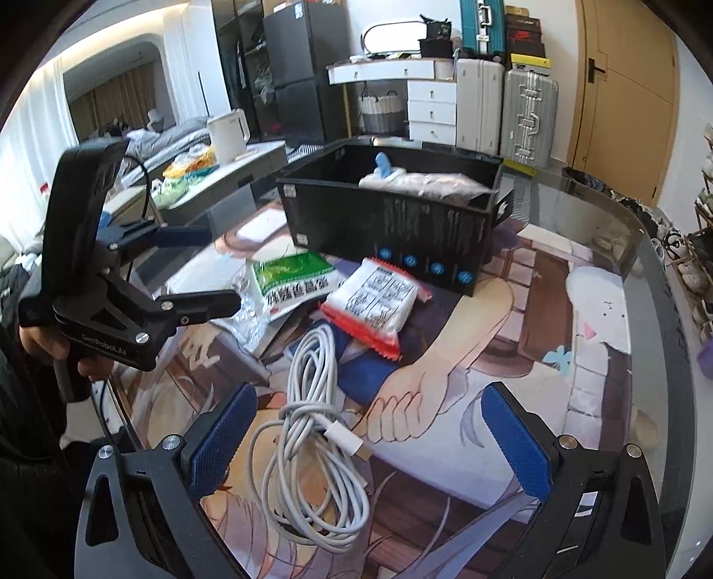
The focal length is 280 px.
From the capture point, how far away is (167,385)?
0.163 meters

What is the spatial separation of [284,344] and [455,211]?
14.4cm

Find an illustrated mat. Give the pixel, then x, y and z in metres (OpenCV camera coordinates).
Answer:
(526, 312), at (0.121, 0.003, 0.187)

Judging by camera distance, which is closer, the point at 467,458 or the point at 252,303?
the point at 467,458

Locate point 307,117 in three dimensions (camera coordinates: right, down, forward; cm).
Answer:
(-53.8, -163.5, 187.8)

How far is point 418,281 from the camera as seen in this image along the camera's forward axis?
0.216m

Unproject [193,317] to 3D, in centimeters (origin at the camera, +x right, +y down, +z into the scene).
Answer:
(-9.9, 0.5, 13.0)

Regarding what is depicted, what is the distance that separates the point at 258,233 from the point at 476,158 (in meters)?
0.248

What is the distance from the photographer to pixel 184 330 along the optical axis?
199 mm

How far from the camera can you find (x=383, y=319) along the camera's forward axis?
0.166 meters

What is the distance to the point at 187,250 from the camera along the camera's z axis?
0.290 meters

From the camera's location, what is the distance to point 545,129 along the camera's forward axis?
3.743 ft

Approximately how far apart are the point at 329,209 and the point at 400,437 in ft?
0.559

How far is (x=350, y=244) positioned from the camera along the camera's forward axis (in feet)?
0.728

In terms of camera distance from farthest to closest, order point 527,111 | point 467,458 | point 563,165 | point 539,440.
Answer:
point 563,165 → point 527,111 → point 467,458 → point 539,440

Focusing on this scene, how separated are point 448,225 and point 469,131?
1.804 meters

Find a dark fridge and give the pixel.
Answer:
[299,71]

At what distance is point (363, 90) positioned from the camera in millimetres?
1792

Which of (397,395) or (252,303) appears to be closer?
(397,395)
